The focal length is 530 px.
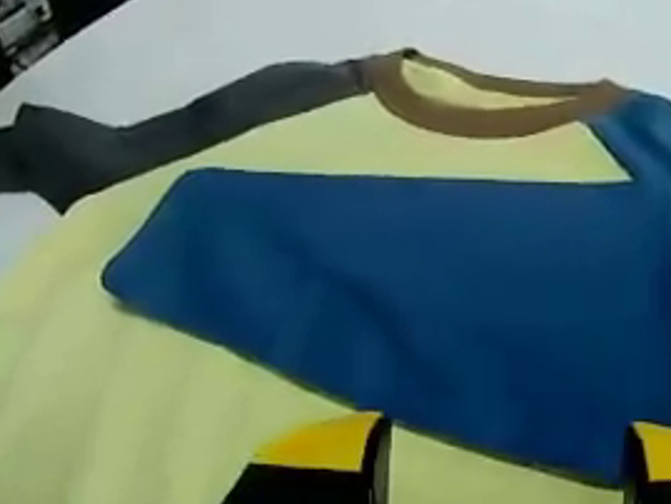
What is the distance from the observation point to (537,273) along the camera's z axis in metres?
0.175

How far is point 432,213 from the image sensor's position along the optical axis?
0.209m

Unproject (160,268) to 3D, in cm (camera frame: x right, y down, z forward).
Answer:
(-7.7, 0.9, 22.3)

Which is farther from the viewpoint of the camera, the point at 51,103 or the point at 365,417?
the point at 51,103

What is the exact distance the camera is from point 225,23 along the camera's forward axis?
1.440 ft

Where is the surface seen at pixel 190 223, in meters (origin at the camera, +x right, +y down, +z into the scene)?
(-0.068, -0.012, 0.239)

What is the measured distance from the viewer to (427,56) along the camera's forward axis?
30.5 cm

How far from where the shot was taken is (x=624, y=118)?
214 millimetres

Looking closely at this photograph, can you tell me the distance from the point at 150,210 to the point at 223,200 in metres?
0.044

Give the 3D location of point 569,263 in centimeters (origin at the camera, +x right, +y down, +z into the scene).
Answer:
(8.2, 0.5, 17.4)

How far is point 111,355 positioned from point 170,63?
281 millimetres

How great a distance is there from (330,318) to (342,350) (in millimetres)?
15

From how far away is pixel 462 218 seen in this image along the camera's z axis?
20.2 centimetres

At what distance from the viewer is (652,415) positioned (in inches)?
5.02

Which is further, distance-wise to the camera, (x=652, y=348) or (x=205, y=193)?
(x=205, y=193)

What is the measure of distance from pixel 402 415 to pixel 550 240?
85mm

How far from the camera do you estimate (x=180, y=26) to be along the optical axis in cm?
46.9

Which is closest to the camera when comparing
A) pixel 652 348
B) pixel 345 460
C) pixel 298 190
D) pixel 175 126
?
pixel 345 460

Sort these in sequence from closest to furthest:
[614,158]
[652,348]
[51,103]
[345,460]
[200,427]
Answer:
[345,460] → [652,348] → [200,427] → [614,158] → [51,103]

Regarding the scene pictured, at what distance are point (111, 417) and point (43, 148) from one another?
0.833 ft

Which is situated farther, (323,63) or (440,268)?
(323,63)

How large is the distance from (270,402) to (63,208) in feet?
0.645

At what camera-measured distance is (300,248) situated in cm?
21.3
